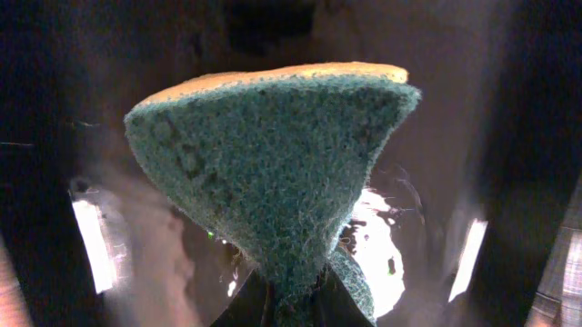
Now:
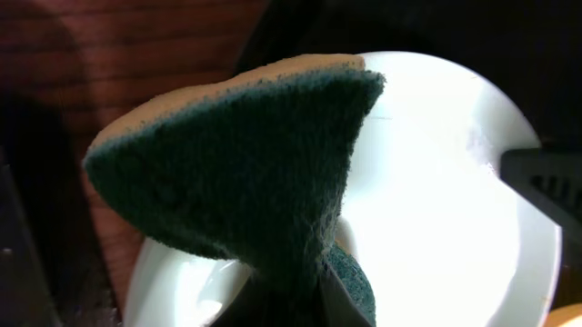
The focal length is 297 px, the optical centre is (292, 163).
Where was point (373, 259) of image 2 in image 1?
out of view
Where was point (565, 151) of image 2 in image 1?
out of view
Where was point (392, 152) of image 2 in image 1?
out of view
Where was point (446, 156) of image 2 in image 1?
out of view
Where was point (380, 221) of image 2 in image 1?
out of view
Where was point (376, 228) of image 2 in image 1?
out of view
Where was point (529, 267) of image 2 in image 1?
out of view
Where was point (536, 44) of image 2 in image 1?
out of view
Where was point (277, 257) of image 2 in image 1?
moved
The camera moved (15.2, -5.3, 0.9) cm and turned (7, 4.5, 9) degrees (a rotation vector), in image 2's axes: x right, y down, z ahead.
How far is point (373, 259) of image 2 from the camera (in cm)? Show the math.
Same point in image 1: out of view, so can't triangulate
Depth by eye: about 14.4 cm
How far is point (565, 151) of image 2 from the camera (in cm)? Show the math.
Same point in image 1: out of view, so can't triangulate
Depth by eye: about 10.5 cm
